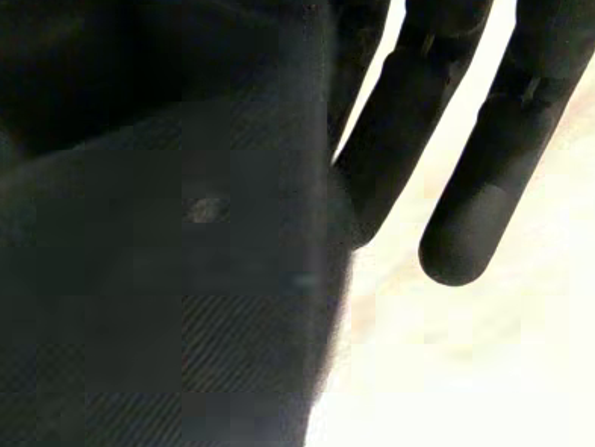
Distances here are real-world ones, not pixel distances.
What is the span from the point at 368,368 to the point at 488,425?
138mm

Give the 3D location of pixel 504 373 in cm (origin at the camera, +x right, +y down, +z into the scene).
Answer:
(21.2, 15.4, 60.7)

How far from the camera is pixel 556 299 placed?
0.599m

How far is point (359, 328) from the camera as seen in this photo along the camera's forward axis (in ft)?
2.234

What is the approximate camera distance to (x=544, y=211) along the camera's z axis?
61.8 centimetres

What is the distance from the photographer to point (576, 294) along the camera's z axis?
59.2 centimetres

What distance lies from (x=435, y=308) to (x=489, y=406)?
0.115 m

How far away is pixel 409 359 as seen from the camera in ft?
2.133

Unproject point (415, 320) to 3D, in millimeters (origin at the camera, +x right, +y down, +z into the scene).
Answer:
(129, 107, 655)

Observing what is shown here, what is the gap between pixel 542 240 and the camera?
2.014 ft

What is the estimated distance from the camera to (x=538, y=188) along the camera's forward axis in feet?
2.050

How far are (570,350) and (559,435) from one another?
3.28 inches

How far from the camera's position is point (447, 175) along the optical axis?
667 mm

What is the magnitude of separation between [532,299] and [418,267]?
12.1 cm

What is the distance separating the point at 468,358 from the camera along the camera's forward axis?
0.625 m

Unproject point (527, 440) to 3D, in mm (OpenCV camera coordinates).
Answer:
(229, 216, 588)

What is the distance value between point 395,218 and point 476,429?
0.241m
